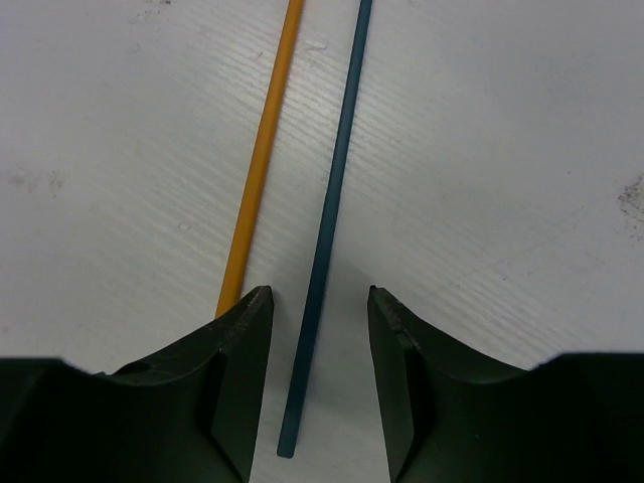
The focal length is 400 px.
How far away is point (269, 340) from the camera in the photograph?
143 millimetres

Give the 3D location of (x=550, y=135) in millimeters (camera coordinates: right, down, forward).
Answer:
(86, -39, 145)

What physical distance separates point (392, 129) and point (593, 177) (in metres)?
0.077

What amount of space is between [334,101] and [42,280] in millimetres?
132

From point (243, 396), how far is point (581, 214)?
0.443 feet

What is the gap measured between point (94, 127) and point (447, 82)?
5.24 inches

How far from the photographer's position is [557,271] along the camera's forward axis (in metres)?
0.148

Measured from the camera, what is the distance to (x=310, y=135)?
147mm

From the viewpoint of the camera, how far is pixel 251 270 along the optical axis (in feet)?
0.493

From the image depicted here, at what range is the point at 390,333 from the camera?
102 millimetres

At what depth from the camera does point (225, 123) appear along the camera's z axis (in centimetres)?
14.7

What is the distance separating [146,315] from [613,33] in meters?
0.203

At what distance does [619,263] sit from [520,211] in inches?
1.66

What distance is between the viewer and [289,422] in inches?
6.01

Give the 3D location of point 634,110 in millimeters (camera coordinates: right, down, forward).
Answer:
(116, -48, 144)

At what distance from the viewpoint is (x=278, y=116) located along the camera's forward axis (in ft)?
0.480

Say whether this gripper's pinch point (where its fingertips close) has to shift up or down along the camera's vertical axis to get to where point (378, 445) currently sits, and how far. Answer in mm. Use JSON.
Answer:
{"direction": "down", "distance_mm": 59}

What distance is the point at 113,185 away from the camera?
150 millimetres

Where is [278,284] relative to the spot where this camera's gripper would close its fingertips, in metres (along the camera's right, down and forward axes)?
(-0.015, -0.004, 0.001)

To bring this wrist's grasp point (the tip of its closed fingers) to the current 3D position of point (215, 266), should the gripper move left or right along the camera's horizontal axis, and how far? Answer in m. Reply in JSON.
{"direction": "left", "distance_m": 0.039}

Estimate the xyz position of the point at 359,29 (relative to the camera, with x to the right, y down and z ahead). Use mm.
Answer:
(15, -76, 143)

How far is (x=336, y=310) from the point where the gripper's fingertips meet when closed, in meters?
0.009
